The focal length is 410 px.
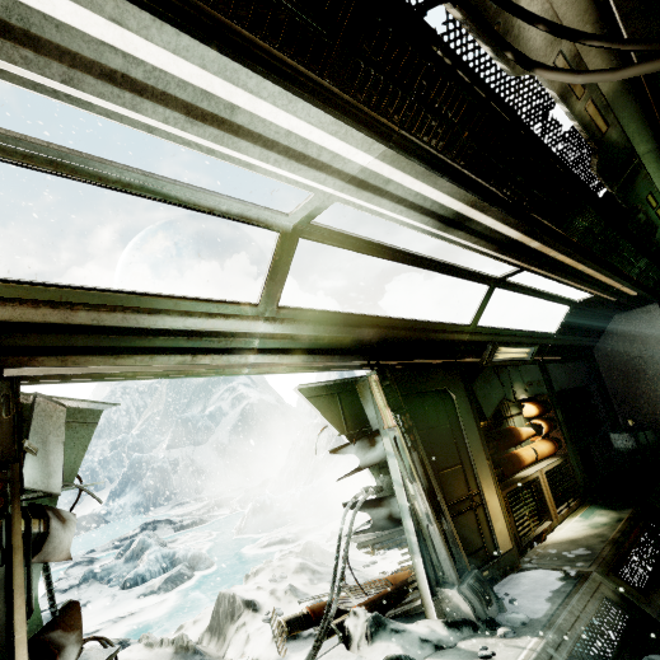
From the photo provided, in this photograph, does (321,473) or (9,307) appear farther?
(321,473)

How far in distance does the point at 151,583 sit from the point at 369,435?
1047 cm

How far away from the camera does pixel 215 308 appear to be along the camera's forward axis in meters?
2.94

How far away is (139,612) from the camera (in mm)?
9536

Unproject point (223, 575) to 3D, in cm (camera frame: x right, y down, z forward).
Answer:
(-348, 794, 1261)

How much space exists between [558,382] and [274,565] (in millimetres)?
6860

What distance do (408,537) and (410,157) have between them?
3.74m

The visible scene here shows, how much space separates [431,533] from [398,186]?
341 centimetres

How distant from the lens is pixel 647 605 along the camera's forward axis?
451cm

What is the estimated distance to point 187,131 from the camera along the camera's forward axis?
6.60ft

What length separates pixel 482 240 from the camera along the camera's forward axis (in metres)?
4.23

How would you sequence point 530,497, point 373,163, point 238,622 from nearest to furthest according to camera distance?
point 373,163 → point 238,622 → point 530,497

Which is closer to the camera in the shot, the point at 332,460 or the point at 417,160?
the point at 417,160

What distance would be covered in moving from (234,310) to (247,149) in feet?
3.98

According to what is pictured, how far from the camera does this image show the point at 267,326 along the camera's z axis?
3.35m

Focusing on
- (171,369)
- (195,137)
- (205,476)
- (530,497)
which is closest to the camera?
(195,137)

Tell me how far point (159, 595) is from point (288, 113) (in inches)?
503

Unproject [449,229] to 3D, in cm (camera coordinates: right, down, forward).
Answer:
(106, -90, 379)

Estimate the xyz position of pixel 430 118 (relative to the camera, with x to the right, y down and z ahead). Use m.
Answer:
(0.60, -1.28, 2.58)

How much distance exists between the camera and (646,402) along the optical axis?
10275 mm

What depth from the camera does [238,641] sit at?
529 centimetres

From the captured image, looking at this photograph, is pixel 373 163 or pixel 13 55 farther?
pixel 373 163

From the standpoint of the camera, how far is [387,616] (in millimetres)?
4341
